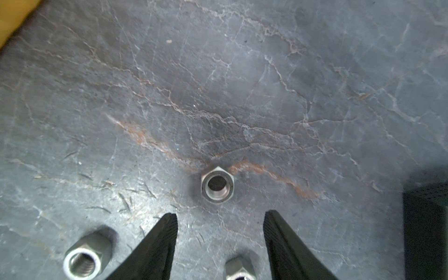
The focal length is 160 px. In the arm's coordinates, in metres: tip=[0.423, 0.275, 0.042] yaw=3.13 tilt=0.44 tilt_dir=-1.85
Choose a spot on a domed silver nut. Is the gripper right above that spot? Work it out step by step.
Domed silver nut: at (217, 181)
Where the gripper would land: (217, 204)
Gap right in the picture ≈ 0.000 m
Gap up in the picture ≈ 0.018 m
Picture right, in the arm's axes = (cos(yaw), sin(yaw)) = (cos(3.13), sin(3.13)) = (-1.000, 0.012)
Picture up, in the arm's axes = (-sin(yaw), cos(yaw)) = (-0.012, -1.000)
Move = gap right × picture right + gap up × picture up = 0.000 × (-1.000, 0.012) + 0.018 × (-0.012, -1.000) = (0.000, -0.018) m
Goal = tip + move = (0.423, 0.275) + (0.000, -0.018) = (0.423, 0.257) m
Length of the move = √(0.000² + (-0.018)²) = 0.018 m
Lined up (within 0.02 m)? 0.018 < 0.02, so yes
